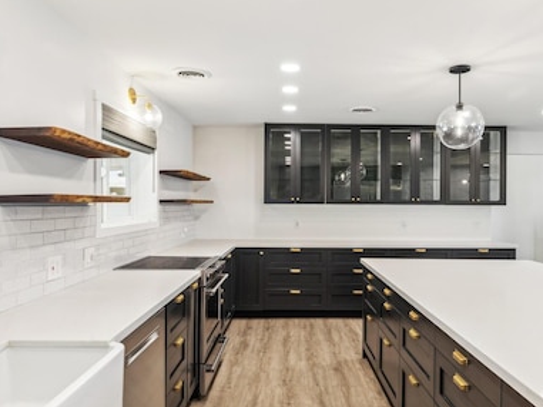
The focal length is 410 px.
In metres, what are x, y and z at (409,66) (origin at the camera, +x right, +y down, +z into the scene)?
(1.04, -1.03, 3.02)

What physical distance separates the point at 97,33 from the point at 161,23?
0.46 metres

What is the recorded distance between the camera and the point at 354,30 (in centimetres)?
242

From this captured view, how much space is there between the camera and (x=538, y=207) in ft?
19.0

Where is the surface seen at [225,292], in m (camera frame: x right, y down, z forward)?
(-0.49, 0.97, 4.54)

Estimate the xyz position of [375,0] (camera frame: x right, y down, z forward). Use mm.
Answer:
(530, -1027, 2038)

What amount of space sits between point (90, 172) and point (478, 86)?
3.16 metres

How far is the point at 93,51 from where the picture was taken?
2.72 m

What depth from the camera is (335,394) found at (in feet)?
9.59

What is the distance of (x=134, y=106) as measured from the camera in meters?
3.42

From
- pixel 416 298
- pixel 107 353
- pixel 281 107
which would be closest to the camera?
pixel 107 353

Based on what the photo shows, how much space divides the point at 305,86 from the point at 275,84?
0.27 metres

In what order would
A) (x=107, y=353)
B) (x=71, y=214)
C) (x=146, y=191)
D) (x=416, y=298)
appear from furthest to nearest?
(x=146, y=191)
(x=71, y=214)
(x=416, y=298)
(x=107, y=353)

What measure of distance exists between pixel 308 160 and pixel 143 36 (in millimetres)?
2989

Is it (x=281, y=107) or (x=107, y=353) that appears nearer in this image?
(x=107, y=353)

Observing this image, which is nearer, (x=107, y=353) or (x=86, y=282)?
(x=107, y=353)

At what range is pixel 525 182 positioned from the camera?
18.9 ft

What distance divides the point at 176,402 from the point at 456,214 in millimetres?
4521

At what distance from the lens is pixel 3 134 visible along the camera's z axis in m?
1.88

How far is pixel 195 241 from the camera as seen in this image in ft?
17.5

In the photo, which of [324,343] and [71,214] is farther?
[324,343]

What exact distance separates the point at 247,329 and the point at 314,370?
1.33 meters

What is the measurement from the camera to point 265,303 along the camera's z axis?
4.94 meters
